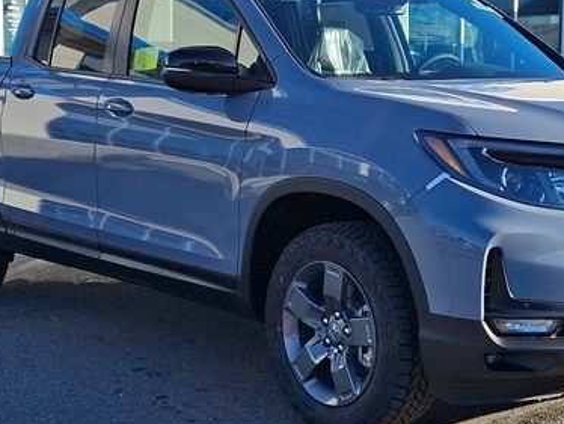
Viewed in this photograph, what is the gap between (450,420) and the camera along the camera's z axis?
4473 mm

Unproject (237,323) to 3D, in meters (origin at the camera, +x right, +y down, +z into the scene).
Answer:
(-0.24, 0.61, 6.07)

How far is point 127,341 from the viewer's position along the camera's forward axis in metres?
5.74

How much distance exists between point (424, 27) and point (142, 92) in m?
1.43

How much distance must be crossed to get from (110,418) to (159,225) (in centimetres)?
89

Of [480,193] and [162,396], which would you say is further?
[162,396]

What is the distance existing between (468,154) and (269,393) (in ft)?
5.36

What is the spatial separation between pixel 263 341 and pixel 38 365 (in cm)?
113

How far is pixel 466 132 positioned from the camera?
3.81m

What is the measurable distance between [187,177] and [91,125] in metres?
0.78

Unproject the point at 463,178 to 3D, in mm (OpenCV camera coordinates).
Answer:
(629, -115, 3765)

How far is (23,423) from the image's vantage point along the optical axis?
453 cm

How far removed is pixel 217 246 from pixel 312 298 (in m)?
0.54

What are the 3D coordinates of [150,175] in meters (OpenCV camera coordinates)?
(-0.59, -0.16, 4.96)

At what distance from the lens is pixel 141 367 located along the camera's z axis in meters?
5.29

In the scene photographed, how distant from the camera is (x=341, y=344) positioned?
14.0 ft

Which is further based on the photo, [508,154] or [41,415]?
[41,415]

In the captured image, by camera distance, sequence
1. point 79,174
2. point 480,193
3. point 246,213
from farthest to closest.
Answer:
point 79,174 > point 246,213 > point 480,193

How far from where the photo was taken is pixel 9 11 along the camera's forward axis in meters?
14.2

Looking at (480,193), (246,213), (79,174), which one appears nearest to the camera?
(480,193)

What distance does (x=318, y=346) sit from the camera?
14.3 feet

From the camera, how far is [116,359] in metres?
5.42

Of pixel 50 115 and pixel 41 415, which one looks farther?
pixel 50 115
